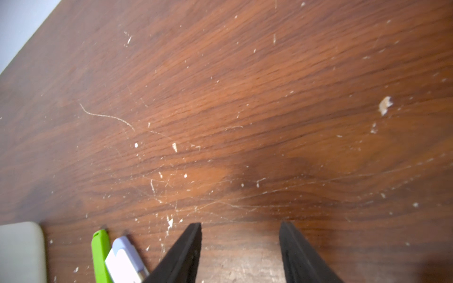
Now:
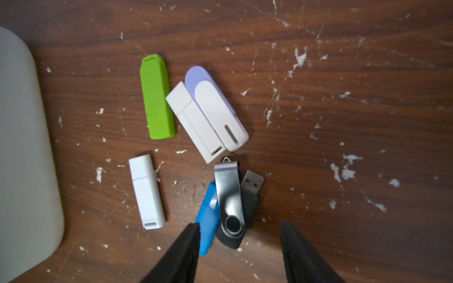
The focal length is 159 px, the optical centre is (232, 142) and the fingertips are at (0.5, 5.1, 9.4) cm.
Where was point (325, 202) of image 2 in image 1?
out of view
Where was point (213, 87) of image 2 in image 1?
[125, 253]
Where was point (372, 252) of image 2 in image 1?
out of view
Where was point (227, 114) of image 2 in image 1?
[134, 273]
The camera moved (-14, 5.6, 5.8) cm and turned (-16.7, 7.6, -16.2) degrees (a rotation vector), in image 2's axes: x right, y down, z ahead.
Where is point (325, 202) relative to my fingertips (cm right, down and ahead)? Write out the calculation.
Same point in image 1: out of view, so can't triangulate
Depth by eye ≈ 10.1 cm
Right of the camera ≈ 5.9 cm
Down from the camera ≈ 3.6 cm
From the fingertips = (right, down, depth) - fingertips = (5.9, 3.6, 10.1) - (0.5, 5.1, 9.4) = (5.4, -1.5, 0.7) cm
Between the fingers? no
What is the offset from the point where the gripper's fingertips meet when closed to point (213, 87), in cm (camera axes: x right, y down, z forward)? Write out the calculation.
Same point in image 1: (125, 253)
Lens distortion: small
Corrected for the turn = (125, 253) rotated by (16.7, -7.6, 16.2) degrees = (87, 168)
Disparity in x = 87 - 213 = -126 px
Pixels from centre = 87 - 232 = -145 px
Depth = (focal length · move right - pixels from centre · move ahead) / disparity = (159 · (-14) - (-145) · 5.8) / (-126) = (-2226 - (-841)) / (-126) = -1385 / (-126) = 11.0 cm
Right of the camera ≈ -1.3 cm
Down from the camera ≈ -3.5 cm
From the fingertips = (right, down, depth) - fingertips = (-1.3, -3.5, 11.0) - (0.5, 5.1, 9.4) = (-1.8, -8.6, 1.6) cm
Between the fingers? no
